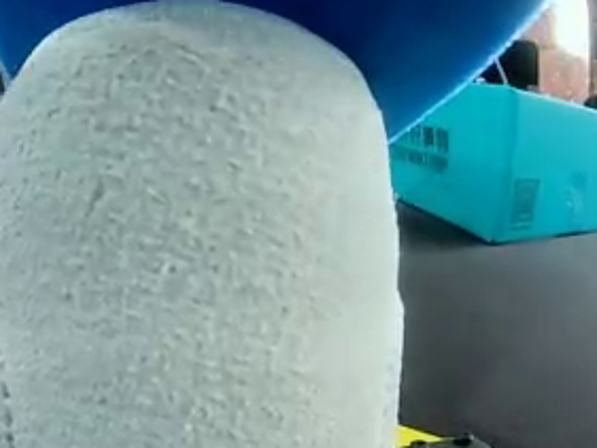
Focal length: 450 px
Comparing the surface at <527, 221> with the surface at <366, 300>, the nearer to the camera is the surface at <366, 300>.
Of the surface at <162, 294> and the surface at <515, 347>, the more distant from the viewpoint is the surface at <515, 347>.
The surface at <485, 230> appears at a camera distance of 40 centimetres.
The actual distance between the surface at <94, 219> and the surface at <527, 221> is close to 44 centimetres.
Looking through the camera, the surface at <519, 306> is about 27 centimetres away.
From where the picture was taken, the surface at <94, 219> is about 4 centimetres away.
